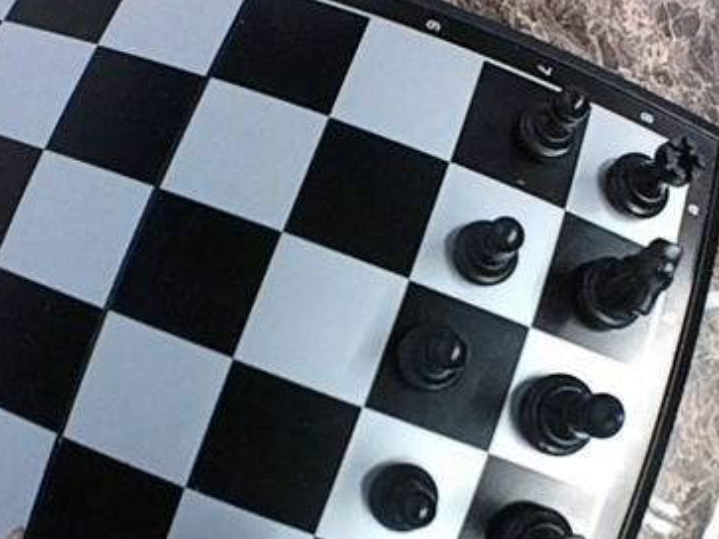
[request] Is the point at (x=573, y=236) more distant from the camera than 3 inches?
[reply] Yep
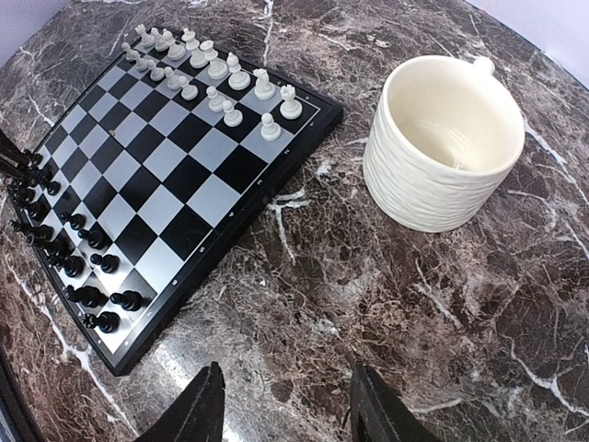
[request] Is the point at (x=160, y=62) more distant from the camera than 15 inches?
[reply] Nope
